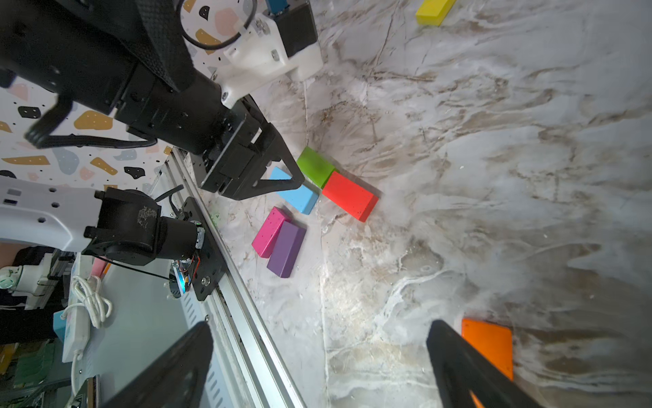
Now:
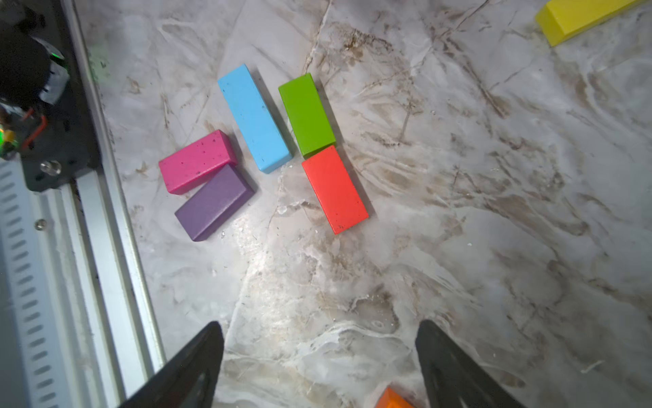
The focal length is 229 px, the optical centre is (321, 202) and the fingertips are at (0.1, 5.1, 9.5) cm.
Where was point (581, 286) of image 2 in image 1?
[585, 131]
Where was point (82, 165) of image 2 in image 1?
[219, 271]
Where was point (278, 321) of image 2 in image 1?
[353, 307]
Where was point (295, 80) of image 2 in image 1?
[301, 154]
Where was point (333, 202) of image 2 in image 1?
[352, 204]
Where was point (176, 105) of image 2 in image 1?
[252, 211]
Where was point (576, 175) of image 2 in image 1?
[513, 69]
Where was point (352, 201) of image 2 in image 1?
[364, 196]
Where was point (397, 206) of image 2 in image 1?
[394, 179]
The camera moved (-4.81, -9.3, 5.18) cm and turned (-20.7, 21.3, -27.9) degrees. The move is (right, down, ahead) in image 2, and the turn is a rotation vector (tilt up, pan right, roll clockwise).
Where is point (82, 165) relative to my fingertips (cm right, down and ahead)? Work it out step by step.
Match in image 1: (219, 271)
Lens distortion: small, but non-square pixels can throw off triangulation
Estimated depth ≈ 20.9 cm
Right of the camera ≈ -21.8 cm
Down from the camera ≈ -3.2 cm
Offset = (right, down, depth) - fingertips = (-21.8, -3.2, 20.9) - (0.1, 5.1, 9.5) = (-21.9, -8.3, 11.4) cm
Between the fingers? no
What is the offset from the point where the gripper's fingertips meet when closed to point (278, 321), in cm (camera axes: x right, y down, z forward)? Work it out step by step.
Match in image 1: (353, 307)
Lens distortion: small
Without the rotation = (353, 307) rotated by (20.7, -21.3, 27.9) degrees = (238, 205)
Parallax in y = 205 - 321 = -116 px
Pixels from centre = 205 - 202 = 3 px
Depth = (focal length × move down - pixels from centre × move ahead) / parallax = (229 × (-9.3) - 3 × 5.18) / (-116) = (-2129.7 - 15.54) / (-116) = -2145.24 / (-116) = 18.5 cm
Right of the camera ≈ -3.4 cm
Down from the camera ≈ 9.0 cm
Offset = (right, down, depth) - fingertips = (-3.4, 9.0, 18.5) - (0.1, 5.1, 9.5) = (-3.5, 3.9, 9.0) cm
Between the fingers? no
